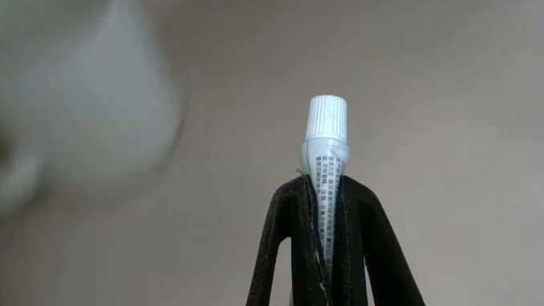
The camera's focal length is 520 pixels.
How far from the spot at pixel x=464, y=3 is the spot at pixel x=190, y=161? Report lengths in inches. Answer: 7.4 inches.
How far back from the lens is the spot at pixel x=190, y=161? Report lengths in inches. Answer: 10.8 inches.
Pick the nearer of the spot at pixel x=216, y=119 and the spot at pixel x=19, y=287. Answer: The spot at pixel x=19, y=287.
